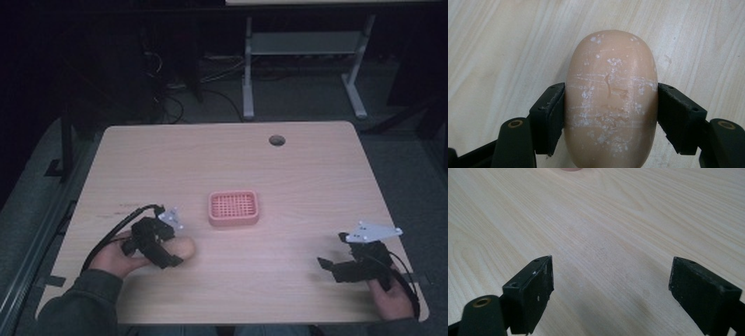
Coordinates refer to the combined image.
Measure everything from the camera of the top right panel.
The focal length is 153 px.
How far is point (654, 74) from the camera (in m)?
0.088
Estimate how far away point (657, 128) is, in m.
0.127
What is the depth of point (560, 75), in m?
0.128
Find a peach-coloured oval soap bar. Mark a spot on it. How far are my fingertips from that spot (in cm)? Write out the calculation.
Where the fingertips would meet: pixel (609, 94), depth: about 11.4 cm
Peach-coloured oval soap bar: pixel (611, 101), depth: about 7.6 cm
Ahead = object depth - fingertip depth = 7.6 - 11.4 = -3.8 cm
Right of the fingertips: about -0.2 cm
Down from the fingertips: about 0.1 cm
Distance = sqrt(ahead^2 + right^2 + down^2) = sqrt((-3.8)^2 + (-0.2)^2 + 0.1^2) = 3.8 cm
